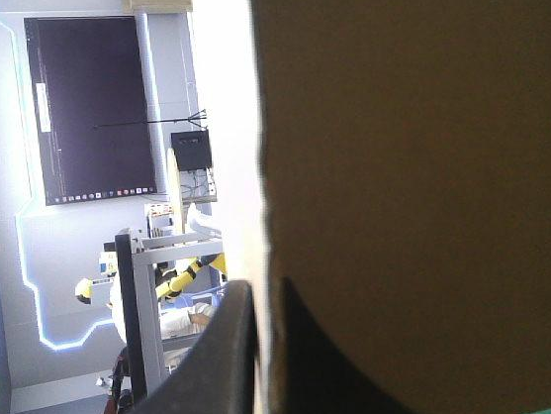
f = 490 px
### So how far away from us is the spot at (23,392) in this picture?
465.0 cm

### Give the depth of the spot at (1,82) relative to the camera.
446.5 cm

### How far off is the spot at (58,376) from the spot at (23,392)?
32.5 cm

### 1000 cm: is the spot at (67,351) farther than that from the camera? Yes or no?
no

